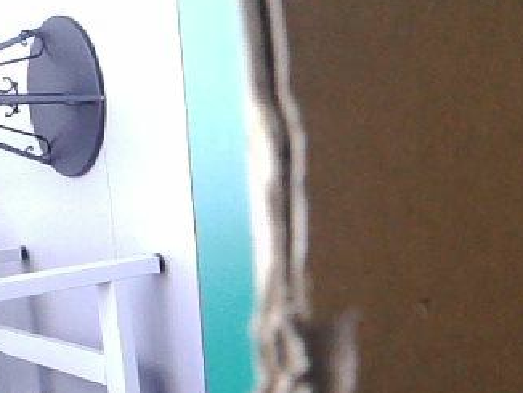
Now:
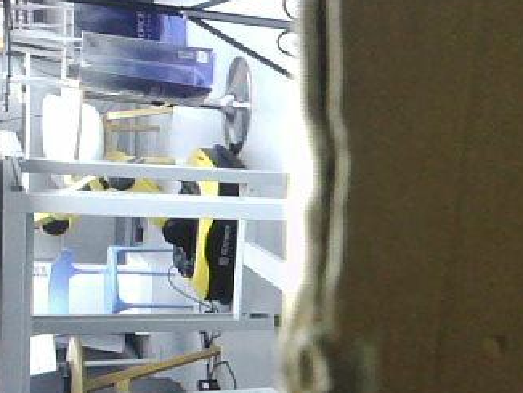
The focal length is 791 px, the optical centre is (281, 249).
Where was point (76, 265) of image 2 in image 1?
out of view
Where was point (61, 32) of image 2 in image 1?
out of view
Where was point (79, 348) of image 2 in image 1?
out of view
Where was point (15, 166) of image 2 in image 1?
out of view
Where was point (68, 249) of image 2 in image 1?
out of view
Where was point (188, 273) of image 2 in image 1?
out of view
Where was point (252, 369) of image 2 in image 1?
out of view
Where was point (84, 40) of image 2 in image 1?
out of view
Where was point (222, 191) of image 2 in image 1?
out of view
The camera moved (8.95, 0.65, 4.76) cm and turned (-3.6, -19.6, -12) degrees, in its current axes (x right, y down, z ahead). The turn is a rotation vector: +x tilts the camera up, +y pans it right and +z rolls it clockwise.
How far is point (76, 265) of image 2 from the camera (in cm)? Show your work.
Same point in image 1: out of view, so can't triangulate
Depth ≈ 475.2 cm
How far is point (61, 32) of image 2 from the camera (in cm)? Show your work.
Same point in image 1: out of view, so can't triangulate
Depth ≈ 228.8 cm
